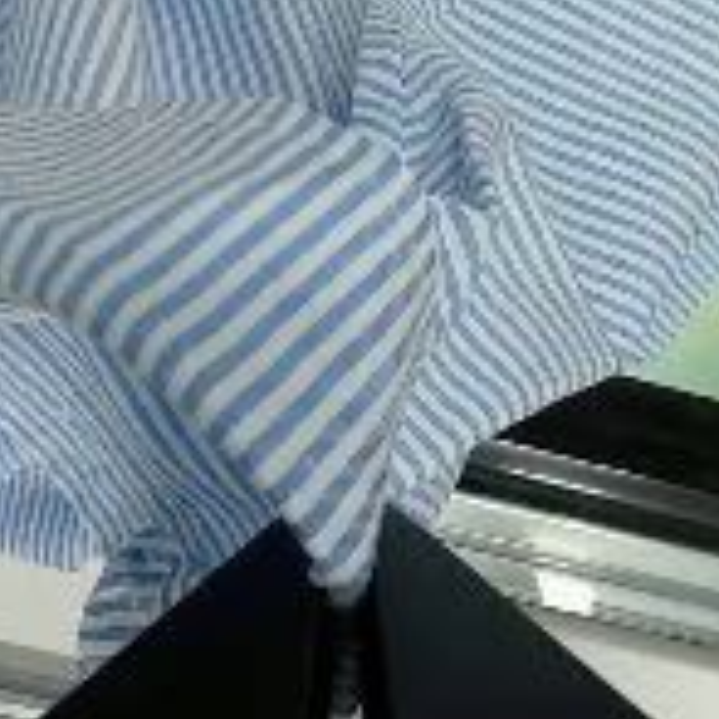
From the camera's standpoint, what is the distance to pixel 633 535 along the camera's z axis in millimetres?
437

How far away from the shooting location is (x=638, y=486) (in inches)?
17.01

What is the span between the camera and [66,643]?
459mm

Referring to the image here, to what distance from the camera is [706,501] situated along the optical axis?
0.43m
